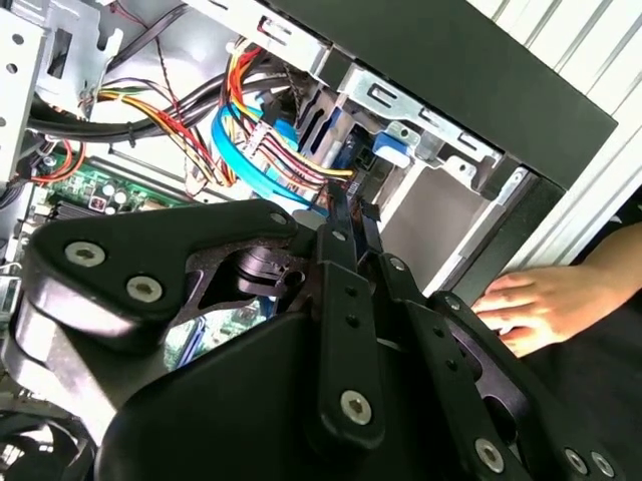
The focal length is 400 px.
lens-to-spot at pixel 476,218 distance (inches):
7.9
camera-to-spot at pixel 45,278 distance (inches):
2.5
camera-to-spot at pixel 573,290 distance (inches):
17.3
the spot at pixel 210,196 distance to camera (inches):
13.2
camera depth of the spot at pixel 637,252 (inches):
18.5
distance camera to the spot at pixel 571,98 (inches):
6.6
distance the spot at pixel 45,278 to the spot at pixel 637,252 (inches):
23.1
